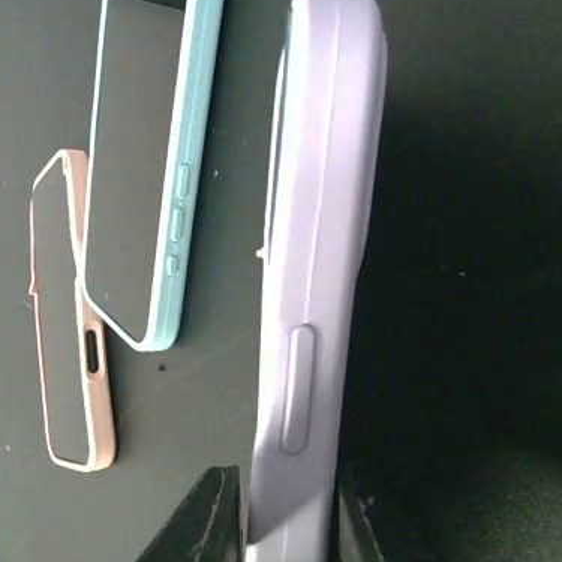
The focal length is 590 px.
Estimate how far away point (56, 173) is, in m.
0.284
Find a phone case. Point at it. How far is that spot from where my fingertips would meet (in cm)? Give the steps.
Where the fingertips would meet: pixel (286, 495), depth ≈ 9.6 cm
Phone case: pixel (330, 86), depth ≈ 7.1 cm
Ahead = object depth - fingertip depth = 7.1 - 9.6 = -2.5 cm
Right of the fingertips ≈ 0.5 cm
Down from the fingertips ≈ -5.8 cm
Total distance = sqrt(ahead^2 + right^2 + down^2) = sqrt((-2.5)^2 + 0.5^2 + (-5.8)^2) = 6.3 cm
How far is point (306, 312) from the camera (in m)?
0.074
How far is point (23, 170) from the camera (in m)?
0.384
